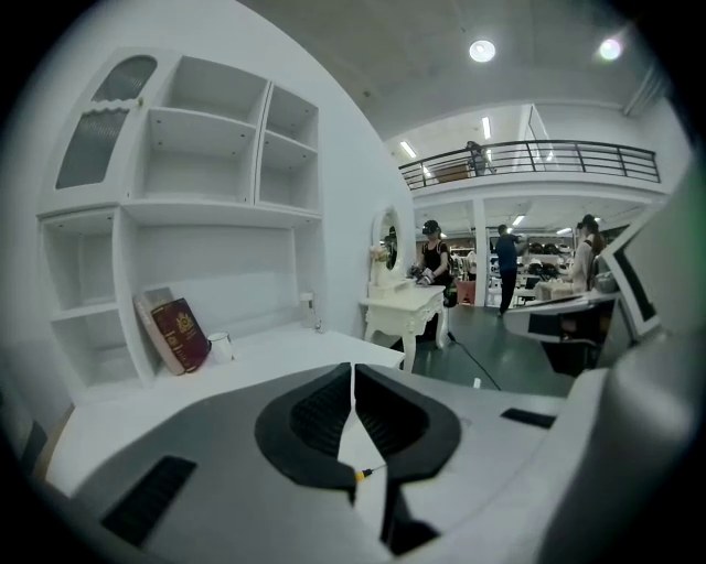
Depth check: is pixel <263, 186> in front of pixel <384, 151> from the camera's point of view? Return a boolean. True
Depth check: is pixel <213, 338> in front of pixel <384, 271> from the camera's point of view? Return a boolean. True
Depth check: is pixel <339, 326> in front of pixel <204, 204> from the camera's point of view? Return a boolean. False
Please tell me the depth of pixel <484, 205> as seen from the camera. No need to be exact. About 3213 mm
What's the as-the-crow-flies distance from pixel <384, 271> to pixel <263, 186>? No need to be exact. About 1078 mm
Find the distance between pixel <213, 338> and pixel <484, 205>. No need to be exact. About 5039 mm
